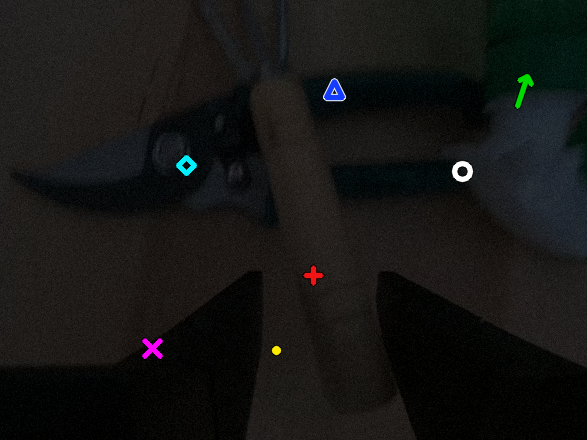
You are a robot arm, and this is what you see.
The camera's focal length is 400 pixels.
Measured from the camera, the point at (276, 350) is 14 centimetres away.
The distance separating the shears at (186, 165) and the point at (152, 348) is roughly 7 centimetres.
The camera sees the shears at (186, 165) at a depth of 13 centimetres.
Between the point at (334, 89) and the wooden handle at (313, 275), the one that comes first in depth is the wooden handle at (313, 275).
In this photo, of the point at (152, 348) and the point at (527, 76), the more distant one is the point at (527, 76).
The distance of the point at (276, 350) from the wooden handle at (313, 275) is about 5 centimetres.
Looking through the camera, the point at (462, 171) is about 12 centimetres away.
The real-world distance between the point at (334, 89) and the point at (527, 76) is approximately 6 centimetres.
